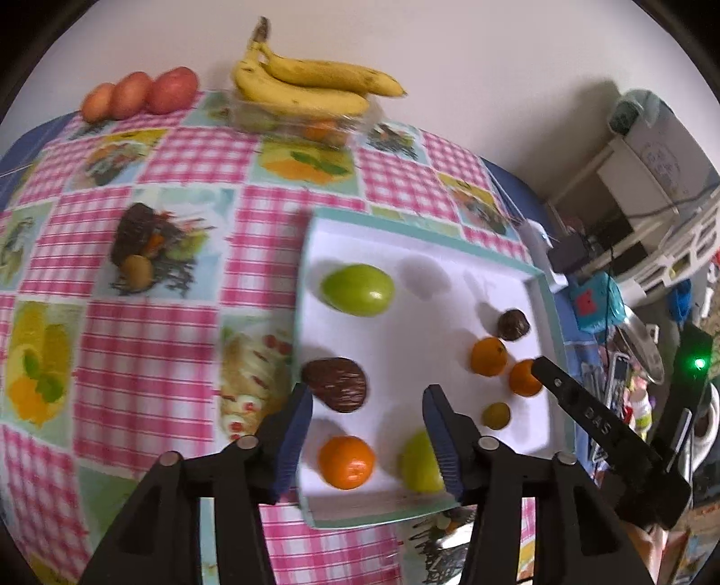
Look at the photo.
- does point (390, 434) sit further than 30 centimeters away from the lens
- No
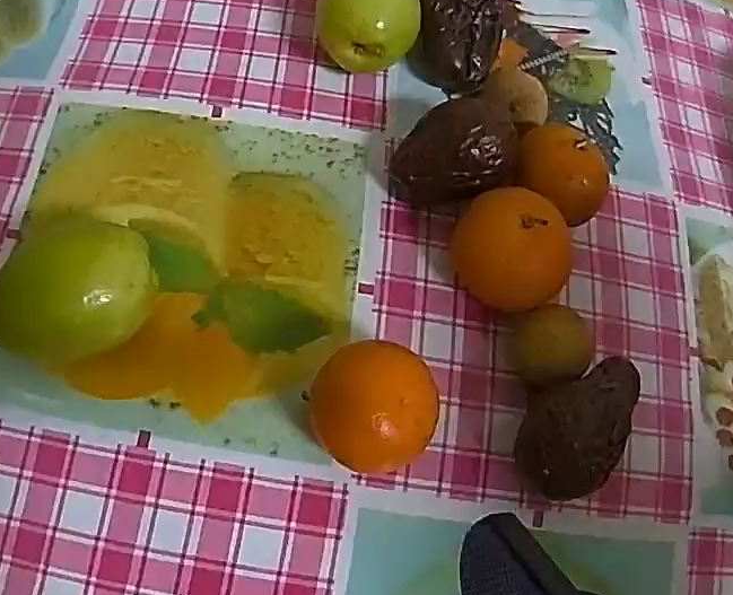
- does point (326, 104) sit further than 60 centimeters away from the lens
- No
